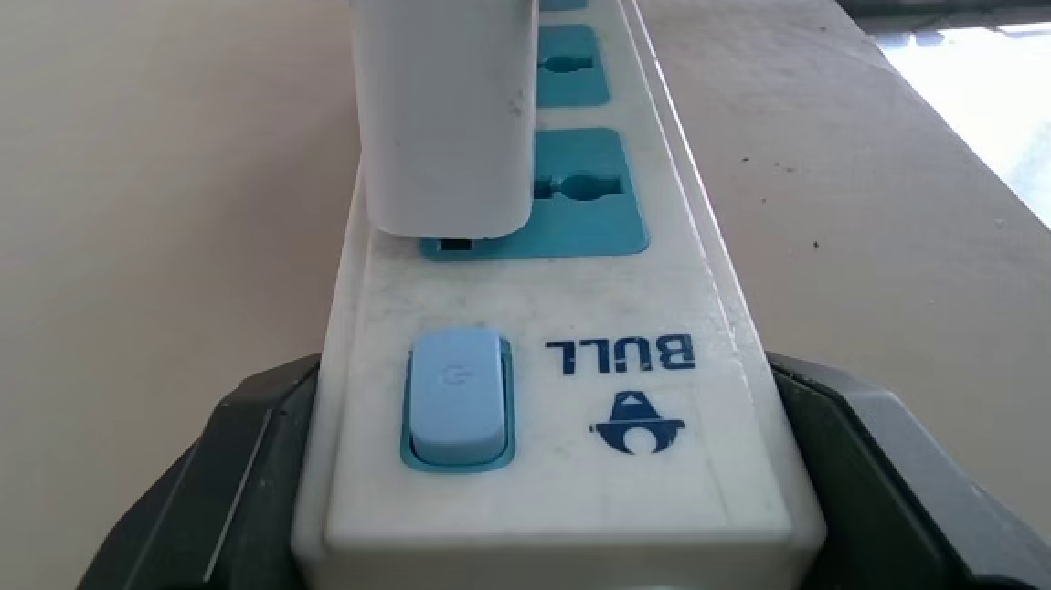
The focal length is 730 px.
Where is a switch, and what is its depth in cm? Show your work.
Pixel: (456, 366)
Edges: (410, 397), (505, 397)
Span in the image = 505 - 410 = 95 px
Real span ~ 1.1 cm
Distance = focal length * real span / span in the image = 730 * 1.1 / 95 = 8.5 cm
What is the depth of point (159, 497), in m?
0.07
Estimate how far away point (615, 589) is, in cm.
8.2
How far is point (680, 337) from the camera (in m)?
0.09
